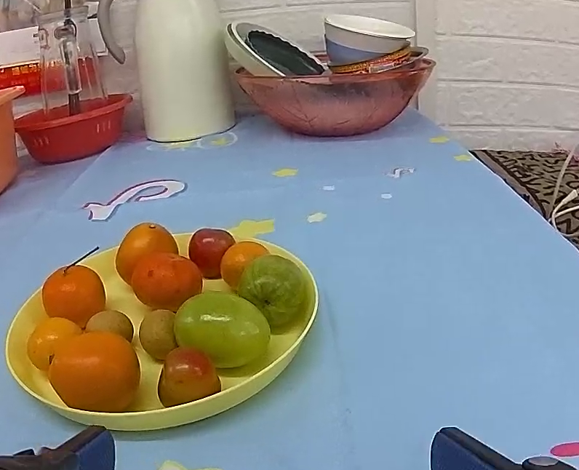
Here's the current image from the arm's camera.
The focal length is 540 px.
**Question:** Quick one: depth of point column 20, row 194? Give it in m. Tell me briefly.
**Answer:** Close to 0.583m.

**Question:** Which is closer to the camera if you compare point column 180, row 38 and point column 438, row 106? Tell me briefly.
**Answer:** point column 180, row 38

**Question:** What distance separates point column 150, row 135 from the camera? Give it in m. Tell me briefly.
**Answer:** 0.740m.

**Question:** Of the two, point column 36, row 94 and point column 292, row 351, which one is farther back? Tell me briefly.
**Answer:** Farther: point column 36, row 94

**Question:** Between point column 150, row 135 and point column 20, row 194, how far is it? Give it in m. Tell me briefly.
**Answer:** The distance is about 0.218m.

